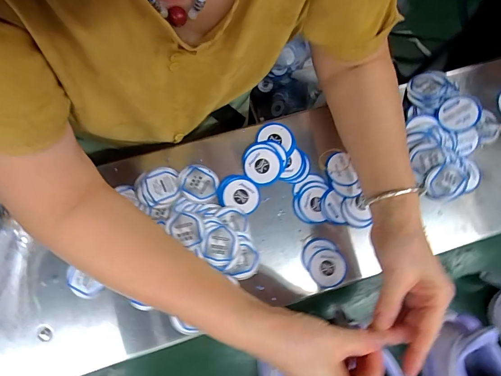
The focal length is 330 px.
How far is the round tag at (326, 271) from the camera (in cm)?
42.8
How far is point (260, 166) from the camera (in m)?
0.431
